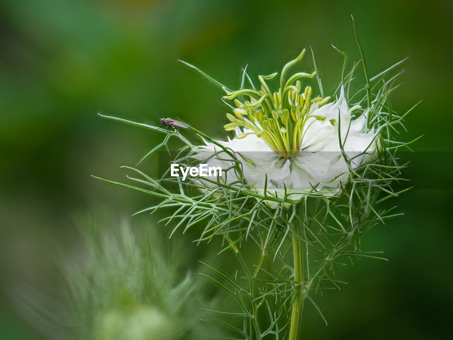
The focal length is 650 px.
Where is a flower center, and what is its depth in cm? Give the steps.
Position in the image: (276, 112)
Edge pixels: (224, 126), (329, 99)
Apparent size = √((329 - 224)² + (126 - 99)²) = 108 px
Real size ≈ 2.4 cm
Depth = focal length × real size / apparent size = 650 × 2.4 / 108 = 14.4 cm
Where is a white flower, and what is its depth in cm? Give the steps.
Position in the image: (292, 139)
Edge pixels: (201, 147), (378, 139)
Apparent size = √((378 - 201)² + (147 - 139)²) = 177 px
Real size ≈ 3.8 cm
Depth = focal length × real size / apparent size = 650 × 3.8 / 177 = 14.0 cm
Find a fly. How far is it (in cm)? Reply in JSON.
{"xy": [172, 124], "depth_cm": 14.6}
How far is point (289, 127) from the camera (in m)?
0.141
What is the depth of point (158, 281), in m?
0.165
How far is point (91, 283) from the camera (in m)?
0.167
